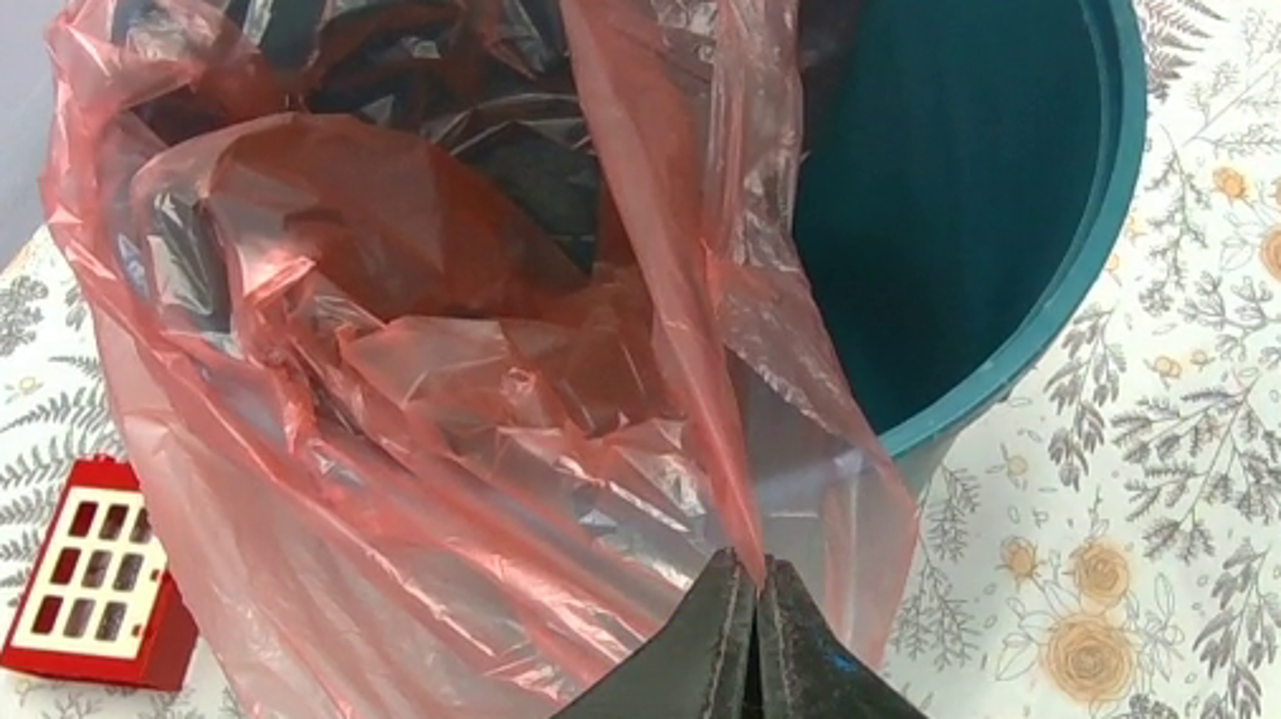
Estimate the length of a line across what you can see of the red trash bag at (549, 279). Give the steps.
Actual span ≈ 14.3 cm
Edges: (91, 307), (799, 264)
Apparent span = √((799 − 91)² + (307 − 264)²) = 709 px
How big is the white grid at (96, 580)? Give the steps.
Actual span ≈ 7.3 cm
Edges: (72, 654), (126, 491)
Apparent span = √((126 − 72)² + (654 − 491)²) = 172 px
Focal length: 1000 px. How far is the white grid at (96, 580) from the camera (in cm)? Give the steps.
Depth = focal length × actual span ÷ apparent span = 1000 × 7.3 ÷ 172 = 42.4 cm
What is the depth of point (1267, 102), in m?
0.580
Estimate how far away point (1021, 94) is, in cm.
28.6
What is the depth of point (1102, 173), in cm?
22.9
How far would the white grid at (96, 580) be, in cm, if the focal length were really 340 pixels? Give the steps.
Depth = focal length × actual span ÷ apparent span = 340 × 7.3 ÷ 172 = 14.4 cm
